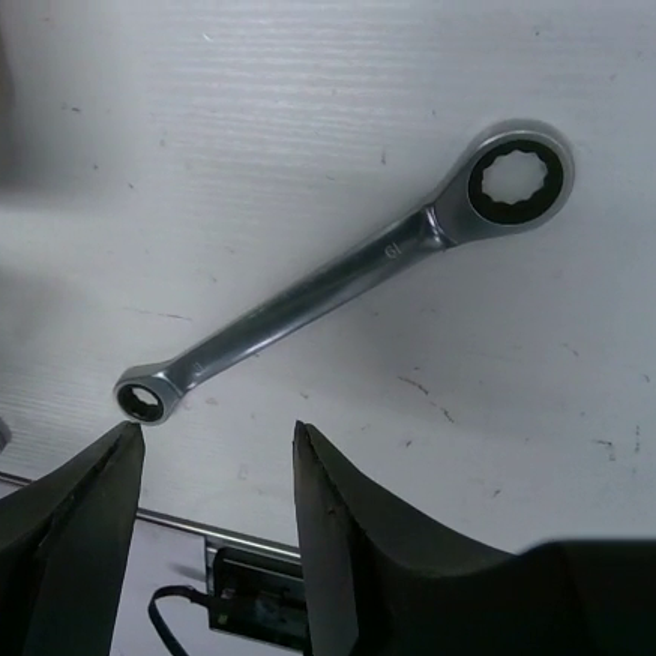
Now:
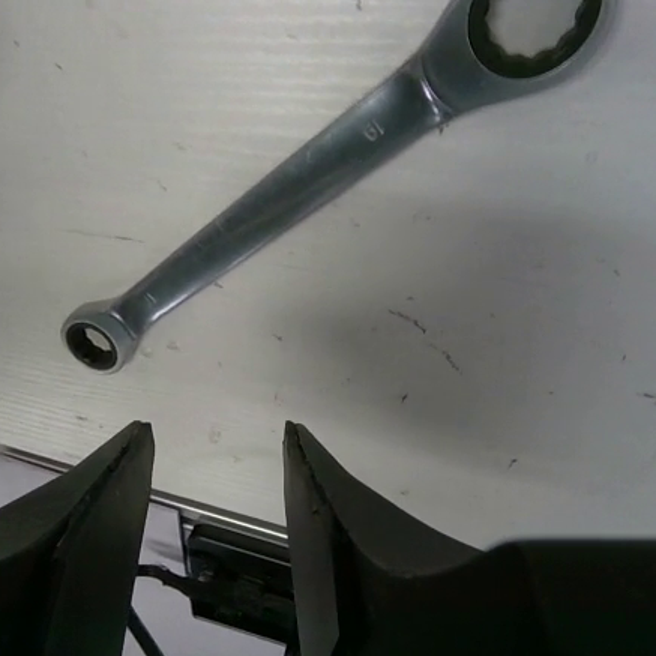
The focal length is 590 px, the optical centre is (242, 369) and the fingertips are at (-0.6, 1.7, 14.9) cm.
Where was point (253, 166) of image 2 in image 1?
[292, 268]
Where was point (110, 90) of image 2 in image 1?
[173, 206]
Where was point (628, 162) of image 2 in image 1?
[583, 279]
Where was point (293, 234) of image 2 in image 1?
[323, 320]
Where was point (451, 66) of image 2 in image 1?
[454, 211]
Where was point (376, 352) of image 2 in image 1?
[387, 408]
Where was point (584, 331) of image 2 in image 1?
[552, 394]
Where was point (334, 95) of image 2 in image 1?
[361, 222]
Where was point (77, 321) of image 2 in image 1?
[128, 382]
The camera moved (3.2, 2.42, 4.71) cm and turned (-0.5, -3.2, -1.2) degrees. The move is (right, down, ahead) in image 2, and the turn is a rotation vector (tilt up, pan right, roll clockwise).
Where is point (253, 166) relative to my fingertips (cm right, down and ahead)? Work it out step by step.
Match in image 1: (292, 268)
Lens distortion: small
With the camera's turn undone = (292, 268) rotated by (0.5, 3.2, 1.2) degrees = (328, 263)
Disparity in y = 263 − 166 = 97 px
Pixels from centre = 263 − 369 = -106 px
Depth = (focal length × move down − pixels from centre × move ahead) ÷ disparity = (590 × 2.42 − (-106) × 4.71) ÷ 97 = (1427.8 − (-499.26)) ÷ 97 = 1927.06 ÷ 97 = 19.9 cm
Right of the camera = (x − centre x) × depth ÷ focal length = (253 − 242) × 19.9 ÷ 590 = 0.4 cm
Down from the camera = (y − centre y) × depth ÷ focal length = (166 − 369) × 19.9 ÷ 590 = -6.8 cm
From the fingertips = (right, down, depth) − fingertips = (0.4, -6.8, 19.9) − (-0.6, 1.7, 14.9) = (1.0, -8.5, 5.0) cm
Is that point where the fingertips would close? no
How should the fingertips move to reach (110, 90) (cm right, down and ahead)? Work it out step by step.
Match in image 1: (173, 206)
Lens distortion: small
With the camera's turn undone = (173, 206) rotated by (0.5, 3.2, 1.2) degrees = (210, 200)
Disparity in y = 200 − 90 = 110 px
Pixels from centre = 200 − 369 = -169 px
Depth = (focal length × move down − pixels from centre × move ahead) ÷ disparity = (590 × 2.42 − (-169) × 4.71) ÷ 110 = (1427.8 − (-795.99)) ÷ 110 = 2223.79 ÷ 110 = 20.2 cm
Right of the camera = (x − centre x) × depth ÷ focal length = (110 − 242) × 20.2 ÷ 590 = -4.5 cm
Down from the camera = (y − centre y) × depth ÷ focal length = (90 − 369) × 20.2 ÷ 590 = -9.6 cm
From the fingertips = (right, down, depth) − fingertips = (-4.5, -9.6, 20.2) − (-0.6, 1.7, 14.9) = (-3.9, -11.3, 5.3) cm
Is that point where the fingertips would close? no
